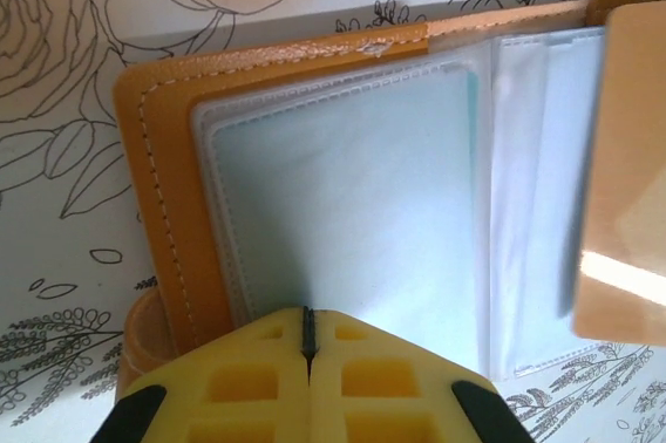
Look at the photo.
how far is the glossy beige card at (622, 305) off the gripper centerline, left or right? -> Right: 3.6 inches
Estimate depth: the glossy beige card. -> 5.1 inches
